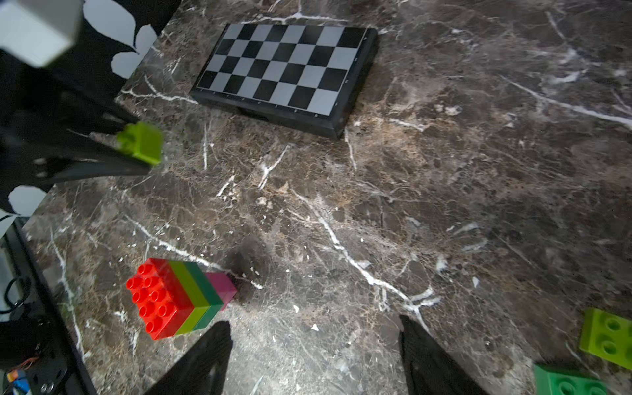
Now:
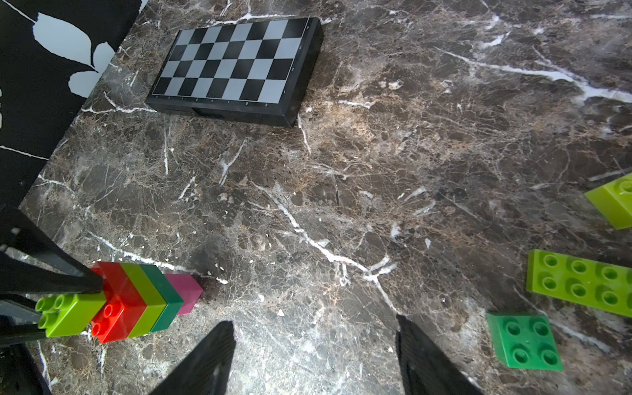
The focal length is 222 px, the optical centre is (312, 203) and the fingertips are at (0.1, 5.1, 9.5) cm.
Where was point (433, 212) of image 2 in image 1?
[484, 250]
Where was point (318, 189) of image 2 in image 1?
[361, 208]
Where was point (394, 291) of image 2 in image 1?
[435, 325]
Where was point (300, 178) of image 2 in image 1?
[343, 194]
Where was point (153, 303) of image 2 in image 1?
[199, 305]
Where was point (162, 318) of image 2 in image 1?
[204, 318]
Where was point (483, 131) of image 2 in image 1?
[546, 173]
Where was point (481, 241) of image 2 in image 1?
[533, 289]
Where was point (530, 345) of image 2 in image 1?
out of view
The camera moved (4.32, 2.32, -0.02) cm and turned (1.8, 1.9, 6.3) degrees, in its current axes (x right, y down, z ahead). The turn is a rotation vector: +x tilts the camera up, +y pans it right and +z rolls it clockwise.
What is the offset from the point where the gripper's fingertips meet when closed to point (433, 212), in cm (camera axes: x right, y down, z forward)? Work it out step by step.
In image 1: (484, 250)
Lens distortion: small
Corrected for the turn = (484, 250) rotated by (-1.8, -1.9, -6.3) degrees = (478, 238)
Parallax in x = 478 - 433 = 45 px
Pixels from centre = 478 - 312 = 166 px
Depth = (focal length × move right - pixels from centre × move ahead) / parallax = (222 × 4.32 - 166 × (-0.02)) / 45 = (959.04 - (-3.32)) / 45 = 962.36 / 45 = 21.4 cm
Right of the camera = (x - centre x) × depth / focal length = (433 - 312) × 21.4 / 222 = 11.7 cm
Down from the camera = (y - centre y) × depth / focal length = (212 - 203) × 21.4 / 222 = 0.9 cm
From the fingertips = (right, down, depth) - fingertips = (11.7, 0.9, 21.4) - (0.1, 5.1, 9.5) = (11.6, -4.2, 11.9) cm
Is that point where the fingertips would close? no
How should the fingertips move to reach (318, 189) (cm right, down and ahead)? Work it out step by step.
In image 1: (361, 208)
Lens distortion: small
Corrected for the turn = (361, 208) rotated by (-1.8, -1.9, -6.3) degrees = (354, 210)
Parallax in x = 354 - 318 = 36 px
Pixels from centre = 354 - 312 = 42 px
Depth = (focal length × move right - pixels from centre × move ahead) / parallax = (222 × 4.32 - 42 × (-0.02)) / 36 = (959.04 - (-0.84)) / 36 = 959.88 / 36 = 26.7 cm
Right of the camera ≈ 0.6 cm
Down from the camera ≈ -1.5 cm
From the fingertips = (right, down, depth) - fingertips = (0.6, -1.5, 26.7) - (0.1, 5.1, 9.5) = (0.5, -6.6, 17.2) cm
Is that point where the fingertips would close? no
